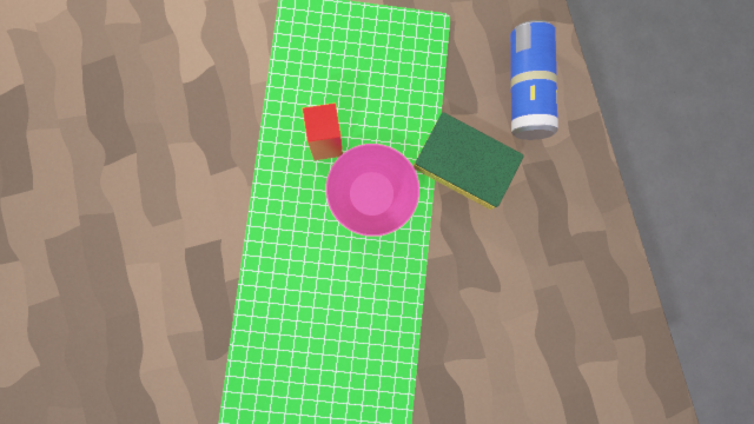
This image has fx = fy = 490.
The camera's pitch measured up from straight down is 7 deg.
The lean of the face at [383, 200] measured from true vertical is 89 deg.
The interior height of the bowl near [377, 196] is 0.032 meters.
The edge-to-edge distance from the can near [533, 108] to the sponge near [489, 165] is 0.019 meters.
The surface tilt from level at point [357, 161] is 50 deg.
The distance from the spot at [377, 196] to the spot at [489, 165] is 0.137 meters.
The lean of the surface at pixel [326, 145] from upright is 0 deg.
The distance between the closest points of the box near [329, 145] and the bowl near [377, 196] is 0.004 meters.
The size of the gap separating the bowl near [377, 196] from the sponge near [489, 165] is 0.008 meters.
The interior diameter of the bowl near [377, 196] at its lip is 0.104 meters.
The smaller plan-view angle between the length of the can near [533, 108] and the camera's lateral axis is 89 deg.
